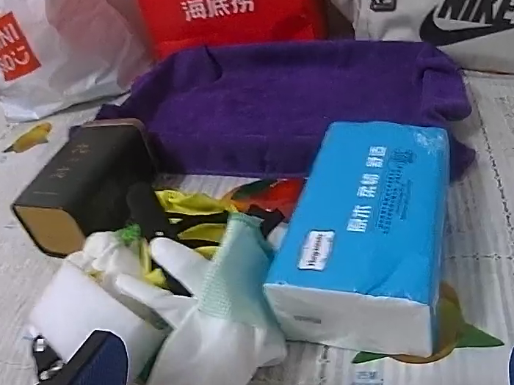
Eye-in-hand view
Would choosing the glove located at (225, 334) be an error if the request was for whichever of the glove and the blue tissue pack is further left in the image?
No
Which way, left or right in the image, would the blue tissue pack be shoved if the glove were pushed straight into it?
Right
